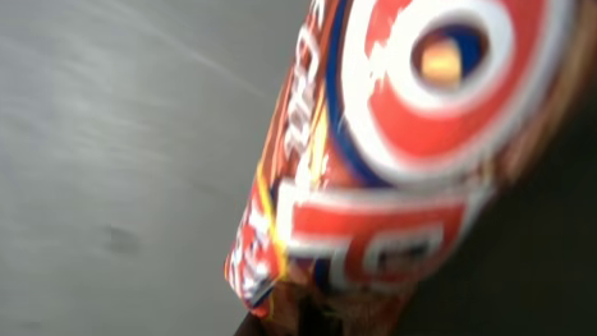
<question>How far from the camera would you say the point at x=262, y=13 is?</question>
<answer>79 mm.</answer>
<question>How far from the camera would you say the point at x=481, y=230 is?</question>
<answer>91 mm.</answer>
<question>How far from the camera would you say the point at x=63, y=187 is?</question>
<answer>96 mm.</answer>
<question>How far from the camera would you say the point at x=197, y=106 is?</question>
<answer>86 mm.</answer>
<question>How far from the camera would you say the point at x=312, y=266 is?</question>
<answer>72 mm.</answer>
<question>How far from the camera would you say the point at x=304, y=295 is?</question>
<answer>76 mm.</answer>
